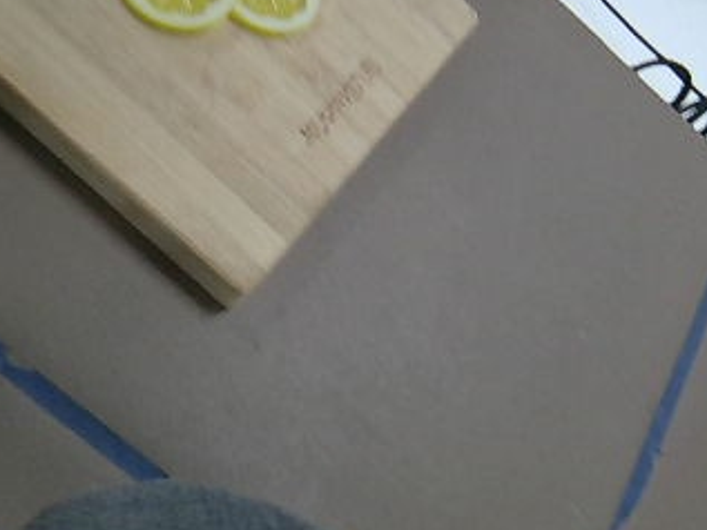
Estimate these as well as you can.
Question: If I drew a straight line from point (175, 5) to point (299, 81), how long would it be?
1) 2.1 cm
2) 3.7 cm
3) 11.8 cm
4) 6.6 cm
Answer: 4) 6.6 cm

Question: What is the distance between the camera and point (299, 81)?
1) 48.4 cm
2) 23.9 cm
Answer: 1) 48.4 cm

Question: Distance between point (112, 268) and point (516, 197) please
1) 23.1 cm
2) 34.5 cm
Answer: 1) 23.1 cm

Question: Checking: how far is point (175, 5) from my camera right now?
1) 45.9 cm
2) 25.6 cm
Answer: 1) 45.9 cm

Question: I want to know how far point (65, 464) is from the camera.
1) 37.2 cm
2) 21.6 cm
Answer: 1) 37.2 cm

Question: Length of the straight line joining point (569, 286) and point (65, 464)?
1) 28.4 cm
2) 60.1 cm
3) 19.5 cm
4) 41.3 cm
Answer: 1) 28.4 cm

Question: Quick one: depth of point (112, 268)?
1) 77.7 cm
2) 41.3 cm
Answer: 2) 41.3 cm

